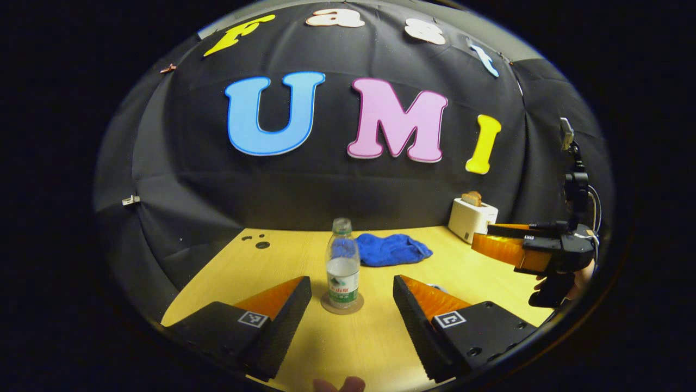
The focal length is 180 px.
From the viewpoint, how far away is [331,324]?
0.259 metres

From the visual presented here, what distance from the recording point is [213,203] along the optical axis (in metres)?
0.545

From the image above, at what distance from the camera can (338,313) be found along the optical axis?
0.289m

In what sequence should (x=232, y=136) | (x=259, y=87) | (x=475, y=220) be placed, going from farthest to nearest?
(x=475, y=220)
(x=232, y=136)
(x=259, y=87)

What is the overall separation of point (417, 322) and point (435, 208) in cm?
68.7

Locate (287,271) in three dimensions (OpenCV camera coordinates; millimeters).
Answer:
(-175, 223, 419)

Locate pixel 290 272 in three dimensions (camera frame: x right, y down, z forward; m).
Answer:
(-0.166, 0.223, 0.418)

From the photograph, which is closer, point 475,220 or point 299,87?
point 299,87

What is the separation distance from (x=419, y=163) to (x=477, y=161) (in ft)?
0.973

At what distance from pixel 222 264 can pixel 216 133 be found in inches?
19.12

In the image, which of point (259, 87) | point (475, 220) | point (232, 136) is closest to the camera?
point (259, 87)

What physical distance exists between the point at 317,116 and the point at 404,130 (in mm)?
281

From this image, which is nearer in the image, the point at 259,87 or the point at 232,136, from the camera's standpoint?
the point at 259,87

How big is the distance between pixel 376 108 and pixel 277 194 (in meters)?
0.455

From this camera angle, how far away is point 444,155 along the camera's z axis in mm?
575

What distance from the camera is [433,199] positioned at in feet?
2.159

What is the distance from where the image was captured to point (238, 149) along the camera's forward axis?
1.508ft

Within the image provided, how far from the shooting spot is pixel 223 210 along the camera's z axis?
0.565 metres

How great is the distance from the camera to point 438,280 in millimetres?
388

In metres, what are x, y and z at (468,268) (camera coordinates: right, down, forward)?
(0.367, 0.246, 0.421)

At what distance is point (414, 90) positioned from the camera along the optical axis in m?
0.457

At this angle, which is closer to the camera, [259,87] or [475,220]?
[259,87]

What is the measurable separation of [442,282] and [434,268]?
0.073 m
